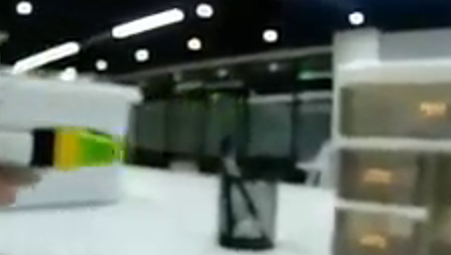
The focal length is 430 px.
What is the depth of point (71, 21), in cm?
530.6
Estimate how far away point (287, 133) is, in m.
5.503
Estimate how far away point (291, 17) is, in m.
5.397
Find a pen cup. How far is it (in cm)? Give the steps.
Location: (247, 207)
Edge pixels: (219, 208), (275, 208)
Size in pixels = 275 − 219 = 56 px
True size ≈ 7.2 cm
Distance = focal length × true size ÷ size in pixels = 430 × 7.2 ÷ 56 = 55.3 cm
